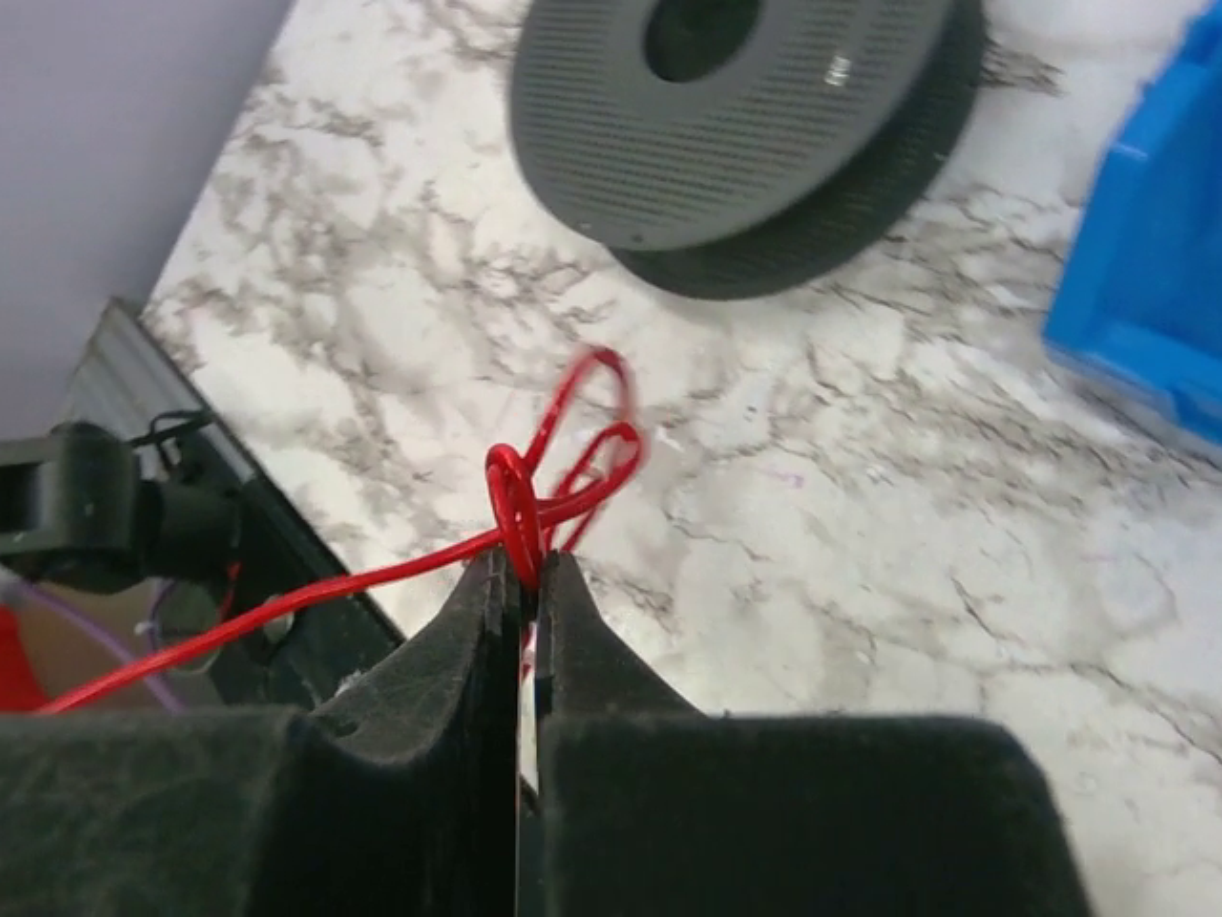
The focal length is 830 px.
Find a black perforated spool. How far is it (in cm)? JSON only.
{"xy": [741, 172], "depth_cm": 31.7}
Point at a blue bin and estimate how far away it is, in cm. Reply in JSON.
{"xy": [1203, 314], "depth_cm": 28.0}
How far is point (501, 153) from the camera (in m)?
0.484
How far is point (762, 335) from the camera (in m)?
0.373
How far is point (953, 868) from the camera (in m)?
0.030
